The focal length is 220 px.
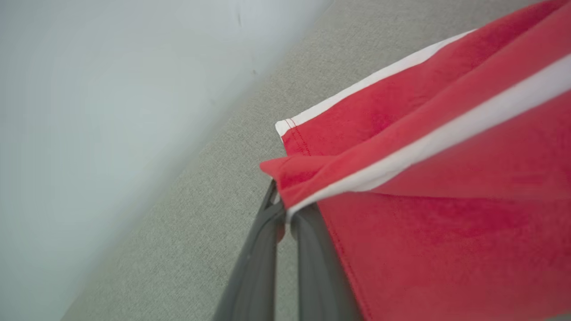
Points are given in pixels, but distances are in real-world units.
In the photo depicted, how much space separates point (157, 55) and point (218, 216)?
24.0 cm

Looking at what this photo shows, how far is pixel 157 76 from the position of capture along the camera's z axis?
0.293 metres

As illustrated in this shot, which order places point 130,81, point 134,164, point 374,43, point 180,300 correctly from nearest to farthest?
point 180,300 → point 374,43 → point 130,81 → point 134,164

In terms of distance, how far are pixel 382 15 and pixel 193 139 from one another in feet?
1.006

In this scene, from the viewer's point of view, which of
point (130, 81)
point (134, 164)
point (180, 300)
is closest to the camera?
point (180, 300)

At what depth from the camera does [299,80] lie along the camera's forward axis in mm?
234

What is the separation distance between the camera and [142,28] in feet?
0.823

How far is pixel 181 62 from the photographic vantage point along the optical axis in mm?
305

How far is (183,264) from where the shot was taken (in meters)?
0.191

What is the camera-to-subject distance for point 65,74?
223 mm

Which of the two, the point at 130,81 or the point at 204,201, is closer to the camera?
the point at 204,201

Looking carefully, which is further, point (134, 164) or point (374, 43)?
point (134, 164)

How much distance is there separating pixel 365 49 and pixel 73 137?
0.367 meters

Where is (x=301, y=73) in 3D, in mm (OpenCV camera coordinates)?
(18, -109, 237)

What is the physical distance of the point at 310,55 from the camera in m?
0.244

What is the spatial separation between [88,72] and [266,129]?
0.224 meters

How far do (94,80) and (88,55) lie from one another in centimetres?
2.8

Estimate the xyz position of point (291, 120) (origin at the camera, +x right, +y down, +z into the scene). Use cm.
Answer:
(0.5, -5.0, 21.2)

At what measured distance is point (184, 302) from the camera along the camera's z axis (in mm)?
177

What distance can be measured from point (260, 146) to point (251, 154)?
0.041 feet

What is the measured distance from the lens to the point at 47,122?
0.234m

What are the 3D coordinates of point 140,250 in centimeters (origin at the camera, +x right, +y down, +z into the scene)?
(-15.1, 8.3, 21.6)

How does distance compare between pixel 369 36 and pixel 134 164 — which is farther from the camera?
pixel 134 164
